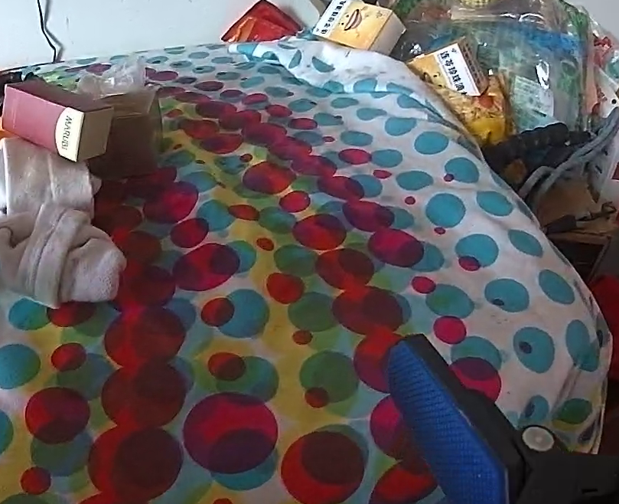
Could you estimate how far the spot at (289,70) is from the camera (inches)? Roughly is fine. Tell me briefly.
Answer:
The depth of the spot at (289,70) is 16 inches.
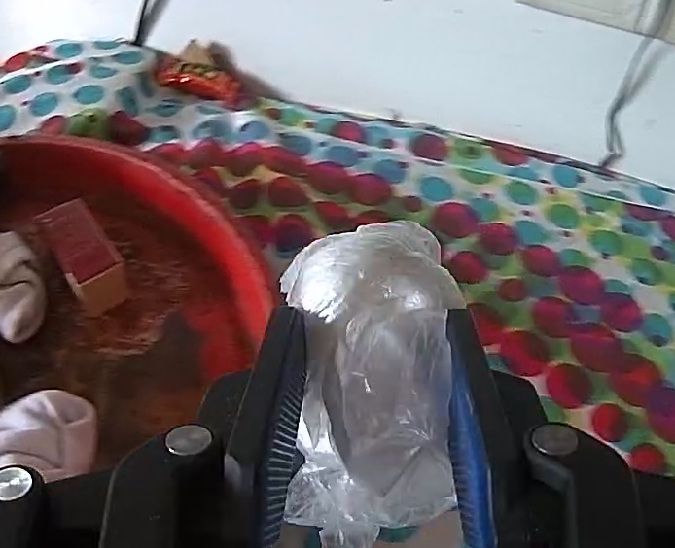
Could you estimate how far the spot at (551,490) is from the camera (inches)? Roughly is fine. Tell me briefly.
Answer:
The depth of the spot at (551,490) is 3 inches.
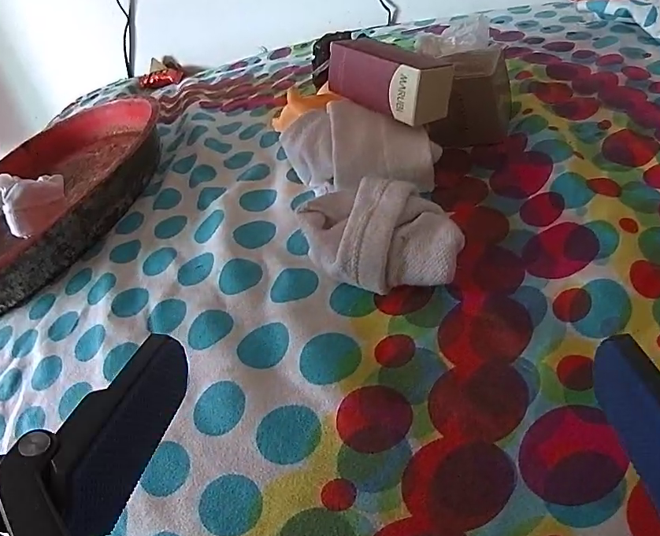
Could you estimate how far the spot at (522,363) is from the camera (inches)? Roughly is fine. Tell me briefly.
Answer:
The depth of the spot at (522,363) is 6 inches.
